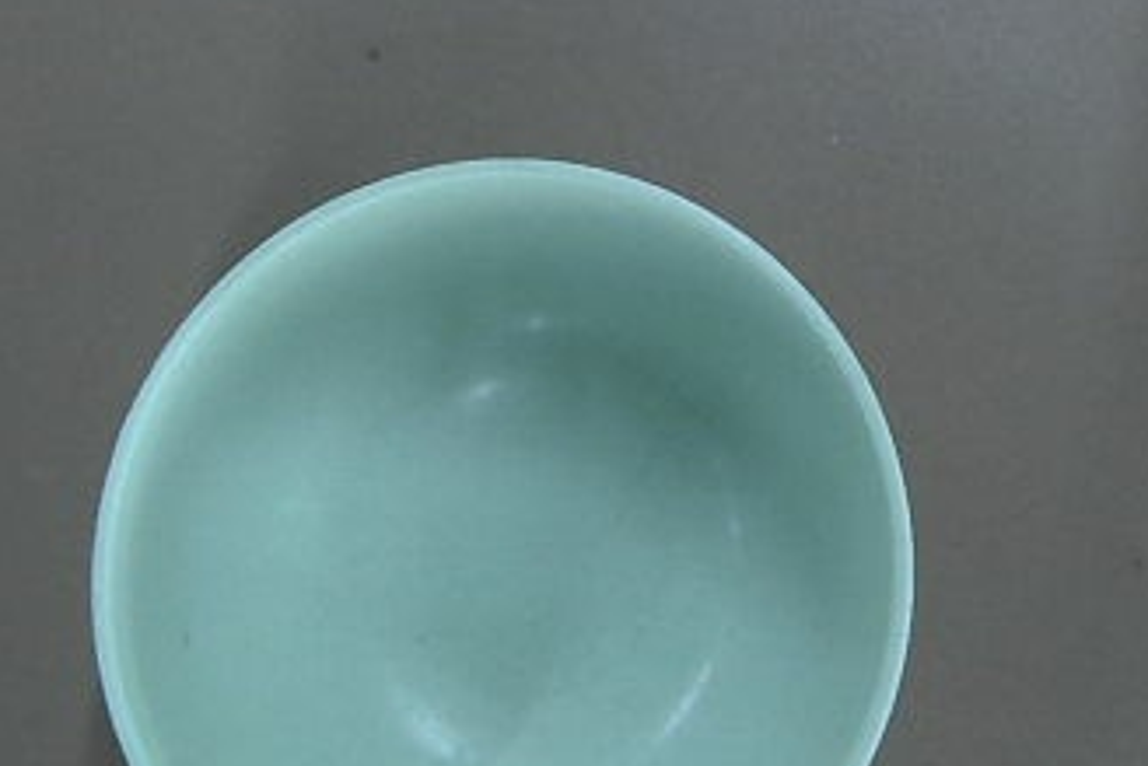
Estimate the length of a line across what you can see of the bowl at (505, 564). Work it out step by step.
Physical span ≈ 13.4 cm
Edge pixels: (96, 582), (911, 582)
Apparent span = 911 - 96 = 815 px
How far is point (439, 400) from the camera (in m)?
0.319
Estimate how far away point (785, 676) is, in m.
0.290
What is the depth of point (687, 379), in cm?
31.0
